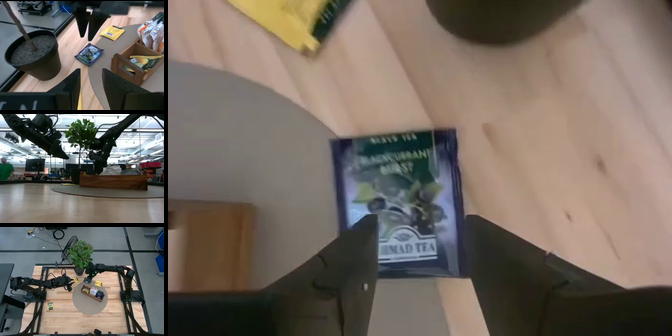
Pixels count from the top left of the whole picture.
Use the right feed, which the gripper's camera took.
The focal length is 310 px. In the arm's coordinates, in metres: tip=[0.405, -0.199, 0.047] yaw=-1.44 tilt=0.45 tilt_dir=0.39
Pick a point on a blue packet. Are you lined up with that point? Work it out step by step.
Blue packet: at (397, 204)
Spot straight below the gripper: (428, 218)
Error right in the picture ~ -0.015 m
Error up in the picture ~ 0.007 m
Picture right, in the arm's axes = (cos(yaw), sin(yaw)) = (cos(-1.44), sin(-1.44)) = (0.130, -0.991)
Picture up, in the arm's axes = (-sin(yaw), cos(yaw)) = (0.991, 0.130)
Move = error right * picture right + error up * picture up = -0.015 * (0.130, -0.991) + 0.007 * (0.991, 0.130) = (0.005, 0.016) m
Goal = tip + move = (0.405, -0.199) + (0.005, 0.016) = (0.410, -0.183) m
Length of the move = sqrt(0.005**2 + 0.016**2) = 0.017 m
Lined up (within 0.02 m)? 0.017 < 0.02, so yes
